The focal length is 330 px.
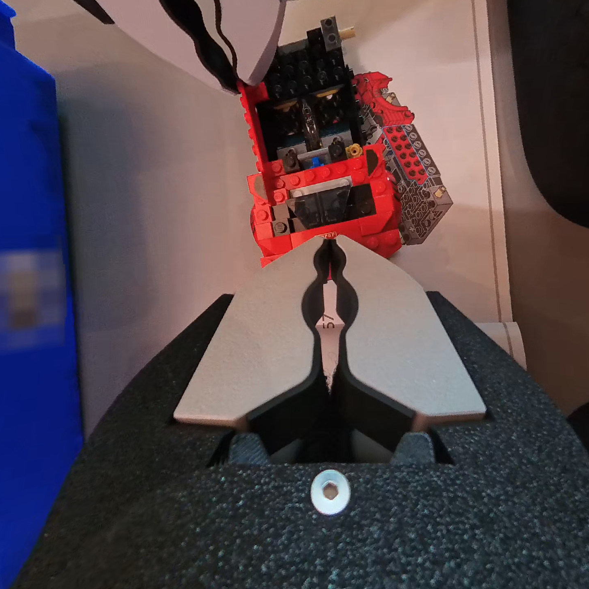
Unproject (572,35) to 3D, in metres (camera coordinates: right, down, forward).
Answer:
(0.124, -0.117, 0.122)

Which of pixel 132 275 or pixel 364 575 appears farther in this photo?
pixel 132 275

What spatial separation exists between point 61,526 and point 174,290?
157mm

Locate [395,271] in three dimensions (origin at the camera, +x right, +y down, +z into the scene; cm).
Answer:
(3.3, -0.8, 10.2)

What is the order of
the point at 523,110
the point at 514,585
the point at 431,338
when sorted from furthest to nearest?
the point at 523,110, the point at 431,338, the point at 514,585

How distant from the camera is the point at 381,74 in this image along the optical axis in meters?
0.161

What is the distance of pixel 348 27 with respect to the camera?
153 millimetres

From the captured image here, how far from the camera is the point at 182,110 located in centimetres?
19.6

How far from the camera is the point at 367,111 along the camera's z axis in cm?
16.5

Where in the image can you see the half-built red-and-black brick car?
(312,163)

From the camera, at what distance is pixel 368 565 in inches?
1.80

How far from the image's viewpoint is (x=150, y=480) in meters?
0.062

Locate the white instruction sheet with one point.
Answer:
(440,74)

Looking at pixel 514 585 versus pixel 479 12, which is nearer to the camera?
pixel 514 585

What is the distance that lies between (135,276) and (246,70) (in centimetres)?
13.5

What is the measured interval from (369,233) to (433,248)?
4.5 centimetres

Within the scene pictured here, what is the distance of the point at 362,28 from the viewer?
0.162 meters

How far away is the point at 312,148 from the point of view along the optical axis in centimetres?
16.4

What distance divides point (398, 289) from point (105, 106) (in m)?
0.221
